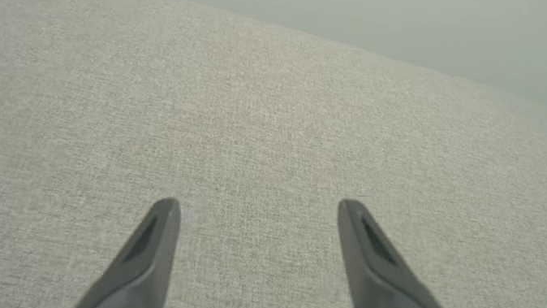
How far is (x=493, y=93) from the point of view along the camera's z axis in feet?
1.45

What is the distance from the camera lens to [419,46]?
0.72 m

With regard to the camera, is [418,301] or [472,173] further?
[472,173]

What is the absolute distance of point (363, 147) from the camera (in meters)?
0.28

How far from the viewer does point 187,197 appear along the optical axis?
0.667 feet

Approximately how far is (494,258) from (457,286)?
0.134ft

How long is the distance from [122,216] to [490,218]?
231mm

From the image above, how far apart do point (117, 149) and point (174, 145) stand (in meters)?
0.03

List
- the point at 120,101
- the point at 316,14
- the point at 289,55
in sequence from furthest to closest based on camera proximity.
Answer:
the point at 316,14
the point at 289,55
the point at 120,101

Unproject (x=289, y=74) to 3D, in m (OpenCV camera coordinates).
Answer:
(0.012, -0.062, 0.323)

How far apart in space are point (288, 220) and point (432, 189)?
11.3 cm

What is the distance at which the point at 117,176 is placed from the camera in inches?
7.85

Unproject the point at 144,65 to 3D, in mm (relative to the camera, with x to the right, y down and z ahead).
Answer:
(-88, -60, 272)

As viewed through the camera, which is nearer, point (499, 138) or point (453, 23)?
point (499, 138)

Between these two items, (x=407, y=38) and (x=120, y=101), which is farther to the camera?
(x=407, y=38)

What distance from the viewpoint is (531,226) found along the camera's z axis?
0.28 metres

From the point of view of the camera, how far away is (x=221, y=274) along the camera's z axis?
7.13 inches

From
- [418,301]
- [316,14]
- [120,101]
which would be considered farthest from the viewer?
[316,14]

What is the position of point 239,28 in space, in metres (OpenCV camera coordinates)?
(-0.031, -0.111, 0.361)

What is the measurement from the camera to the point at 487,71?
753 mm

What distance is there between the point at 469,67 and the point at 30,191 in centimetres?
75.5

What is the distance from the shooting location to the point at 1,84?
22.1 cm

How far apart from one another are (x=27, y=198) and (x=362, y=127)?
8.60 inches
